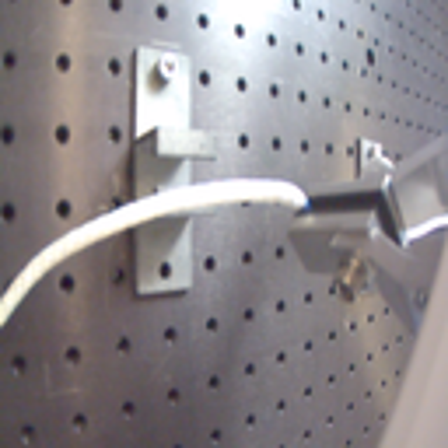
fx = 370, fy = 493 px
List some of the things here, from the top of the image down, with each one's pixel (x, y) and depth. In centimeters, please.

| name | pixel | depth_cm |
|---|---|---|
| metal bracket | [166, 141] | 14.5 |
| metal pegboard | [264, 351] | 21.0 |

